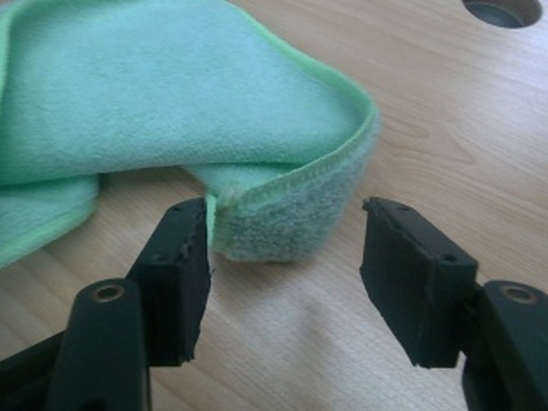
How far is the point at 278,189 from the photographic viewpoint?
4.54 inches

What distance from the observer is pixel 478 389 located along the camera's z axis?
67mm

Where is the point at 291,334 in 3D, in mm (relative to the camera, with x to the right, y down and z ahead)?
(7, 50, 144)

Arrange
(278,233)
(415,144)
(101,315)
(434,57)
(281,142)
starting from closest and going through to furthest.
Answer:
(101,315) < (278,233) < (281,142) < (415,144) < (434,57)

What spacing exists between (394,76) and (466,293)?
0.168m

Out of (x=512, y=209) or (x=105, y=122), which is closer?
(x=105, y=122)

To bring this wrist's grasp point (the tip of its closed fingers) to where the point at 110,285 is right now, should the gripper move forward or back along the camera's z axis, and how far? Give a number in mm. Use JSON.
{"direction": "back", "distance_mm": 45}

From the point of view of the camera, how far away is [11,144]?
131 mm

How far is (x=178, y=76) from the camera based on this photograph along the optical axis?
0.568ft

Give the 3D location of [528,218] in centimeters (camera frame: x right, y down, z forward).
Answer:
(11.5, 0.6, 17.4)

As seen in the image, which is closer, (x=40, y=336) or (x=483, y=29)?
(x=40, y=336)

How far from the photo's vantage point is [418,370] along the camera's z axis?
0.141 m

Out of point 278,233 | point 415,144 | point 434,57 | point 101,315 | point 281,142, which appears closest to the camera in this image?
point 101,315

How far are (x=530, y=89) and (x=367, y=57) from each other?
91 mm

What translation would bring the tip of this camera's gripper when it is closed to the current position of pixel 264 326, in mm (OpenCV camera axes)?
(-7, 39, 33)

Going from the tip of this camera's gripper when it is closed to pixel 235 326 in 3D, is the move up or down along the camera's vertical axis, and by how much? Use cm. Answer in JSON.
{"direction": "down", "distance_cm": 3.9}

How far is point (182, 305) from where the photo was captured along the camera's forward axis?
0.237 feet

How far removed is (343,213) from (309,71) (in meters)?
0.079

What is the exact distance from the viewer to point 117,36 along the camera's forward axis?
0.583 ft

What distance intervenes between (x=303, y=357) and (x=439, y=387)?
50mm

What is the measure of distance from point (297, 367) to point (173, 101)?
0.401 ft

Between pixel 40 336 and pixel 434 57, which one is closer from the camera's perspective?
pixel 40 336

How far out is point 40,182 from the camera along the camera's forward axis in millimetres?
150

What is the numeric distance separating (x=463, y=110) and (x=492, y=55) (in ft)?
0.167

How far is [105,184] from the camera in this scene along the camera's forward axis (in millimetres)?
171

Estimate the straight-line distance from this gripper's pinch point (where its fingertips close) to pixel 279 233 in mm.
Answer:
19

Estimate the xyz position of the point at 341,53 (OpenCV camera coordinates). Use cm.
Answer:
(3.9, -8.9, 21.9)
